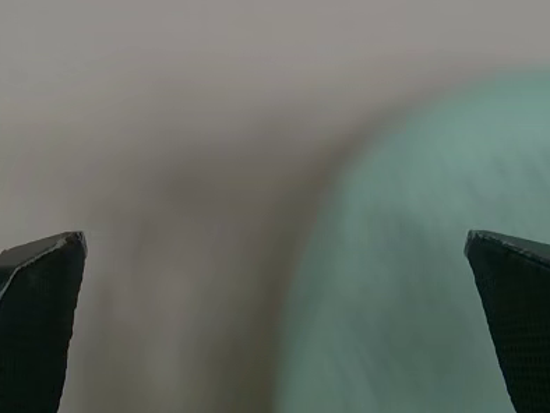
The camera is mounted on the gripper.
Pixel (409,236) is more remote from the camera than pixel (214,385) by 0.9 inches.
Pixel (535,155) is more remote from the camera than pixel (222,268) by 1.0 inches.
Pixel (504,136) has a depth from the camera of 6.5 inches.
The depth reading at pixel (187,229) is 5.7 inches.
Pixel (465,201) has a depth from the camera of 6.0 inches.
